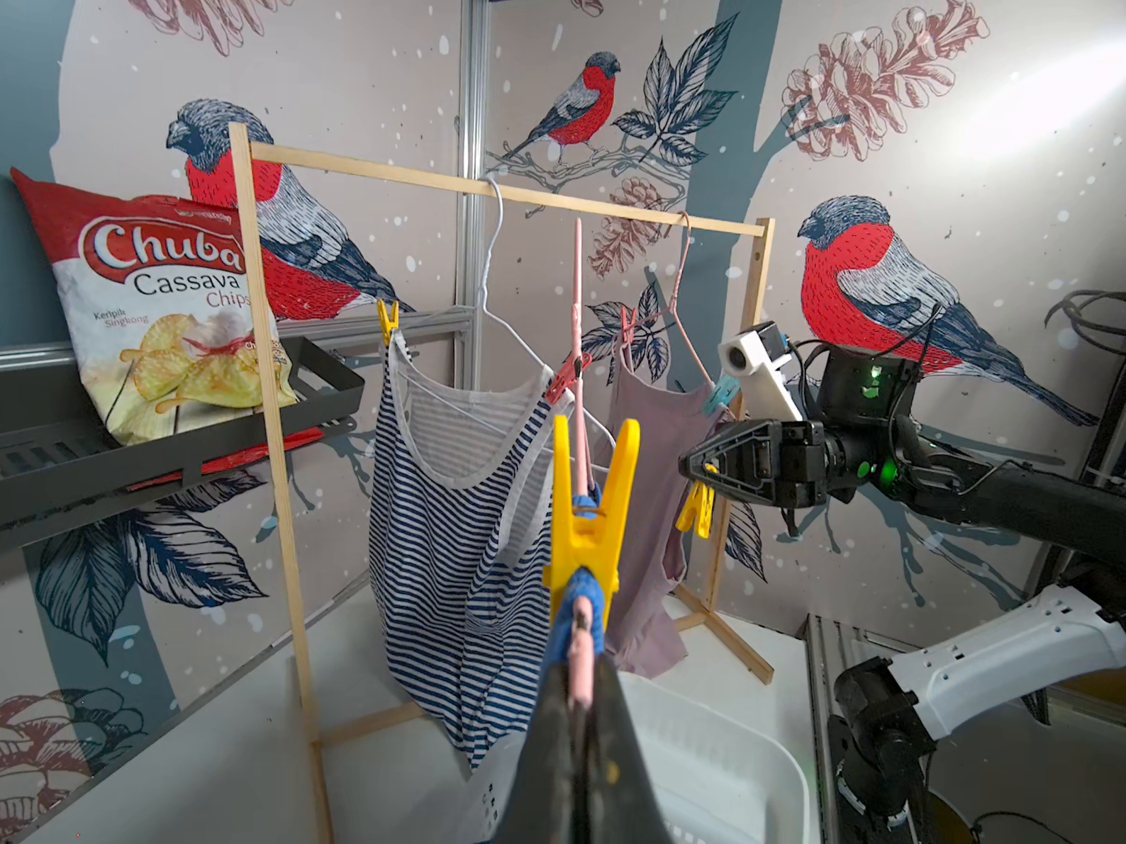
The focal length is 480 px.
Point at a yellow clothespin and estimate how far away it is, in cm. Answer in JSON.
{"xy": [587, 541], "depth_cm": 10.9}
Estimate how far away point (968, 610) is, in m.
0.759
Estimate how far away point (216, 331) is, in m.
0.473
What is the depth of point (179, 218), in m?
0.478
